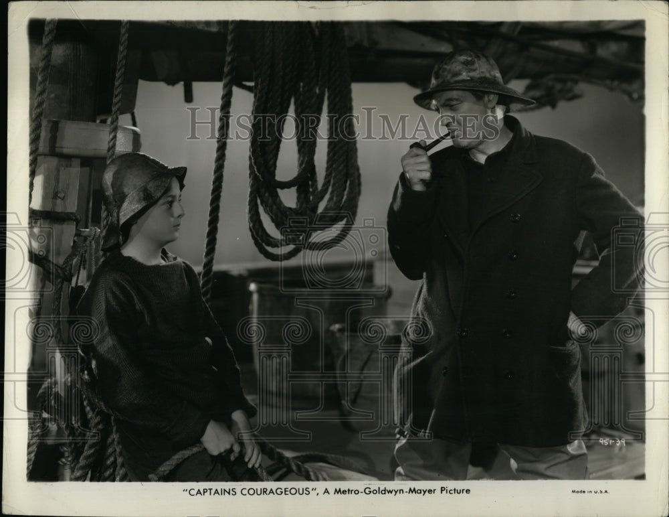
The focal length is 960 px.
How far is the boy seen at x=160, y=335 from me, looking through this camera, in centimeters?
269.7
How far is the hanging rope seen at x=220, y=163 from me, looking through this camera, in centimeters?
274.3
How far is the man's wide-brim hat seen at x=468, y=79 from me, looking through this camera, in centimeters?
271.1
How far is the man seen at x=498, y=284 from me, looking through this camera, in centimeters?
269.1
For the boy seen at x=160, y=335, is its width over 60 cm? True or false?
false
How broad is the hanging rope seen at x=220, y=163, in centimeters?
2.9
